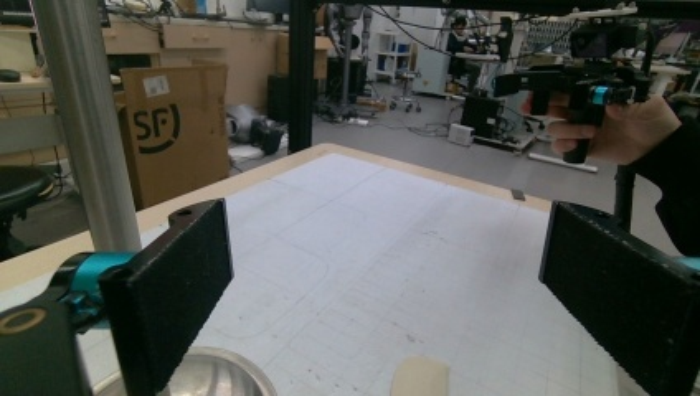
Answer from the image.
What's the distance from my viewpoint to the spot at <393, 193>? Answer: Estimated at 60.7cm.
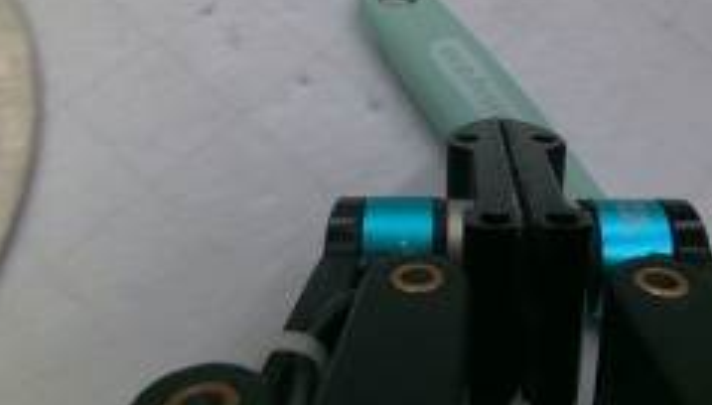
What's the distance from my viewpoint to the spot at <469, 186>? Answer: Estimated at 8.9cm.
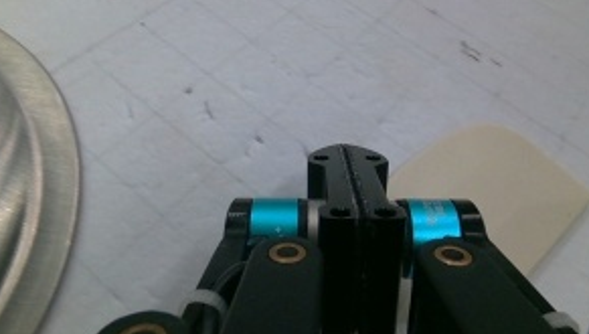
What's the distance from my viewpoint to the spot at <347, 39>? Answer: Estimated at 14.5cm.
